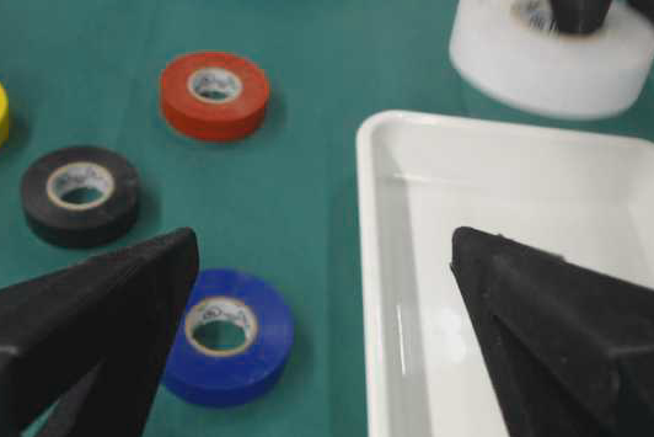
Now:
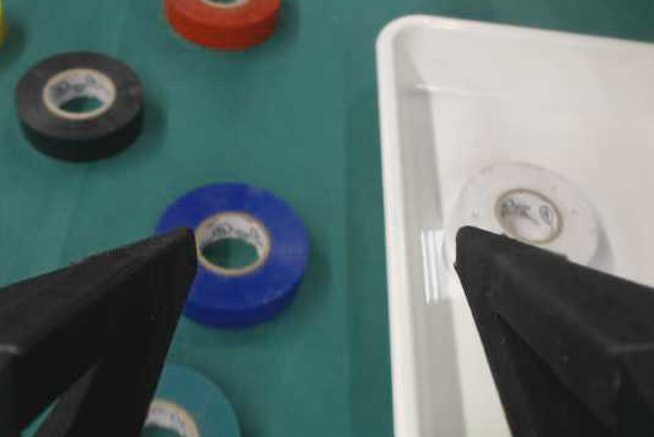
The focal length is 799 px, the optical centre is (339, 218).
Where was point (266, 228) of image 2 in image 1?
[253, 311]
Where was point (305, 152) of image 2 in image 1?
[290, 238]
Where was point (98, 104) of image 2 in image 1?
[98, 194]
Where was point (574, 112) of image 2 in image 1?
[543, 199]
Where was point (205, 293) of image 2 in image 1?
[196, 374]
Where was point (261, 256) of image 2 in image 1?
[248, 338]
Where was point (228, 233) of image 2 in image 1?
[217, 316]
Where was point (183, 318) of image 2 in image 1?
[174, 397]
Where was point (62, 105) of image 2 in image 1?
[63, 196]
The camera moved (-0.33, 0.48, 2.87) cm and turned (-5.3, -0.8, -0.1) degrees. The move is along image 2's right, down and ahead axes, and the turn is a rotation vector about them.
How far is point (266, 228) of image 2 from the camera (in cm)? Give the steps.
Match in image 1: (253, 311)
Lens distortion: small
With the camera's turn undone = (253, 311) rotated by (5.3, 0.8, 0.1) degrees = (265, 236)
Shift in y = 236 − 228 = 8 px, too small to triangulate
Estimated depth ≈ 38.3 cm
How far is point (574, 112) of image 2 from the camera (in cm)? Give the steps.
Match in image 1: (543, 199)
Lens distortion: small
With the camera's turn undone = (543, 199) rotated by (5.3, 0.8, 0.1) degrees = (556, 125)
Shift in x = 556 − 574 = -18 px
Pixels from centre = 556 − 339 = 217 px
Depth = (focal length × move right − pixels from centre × move ahead) ÷ shift = (799 × (-0.33) − 217 × 2.87) ÷ (-18) = (-263.67 − 622.79) ÷ (-18) = -886.46 ÷ (-18) = 49.2 cm
